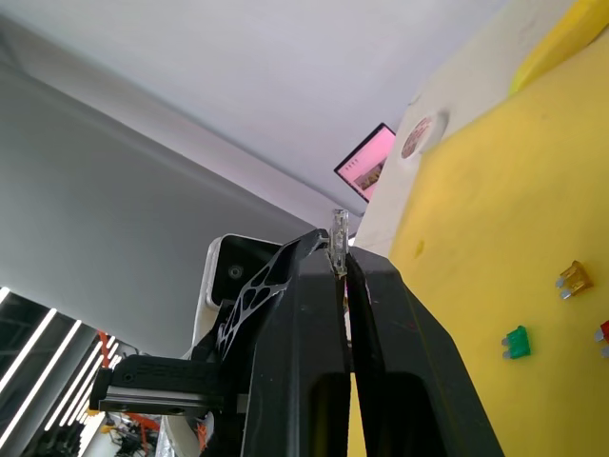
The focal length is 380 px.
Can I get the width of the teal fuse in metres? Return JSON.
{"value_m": 0.016}
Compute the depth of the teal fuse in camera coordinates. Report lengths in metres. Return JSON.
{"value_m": 0.242}
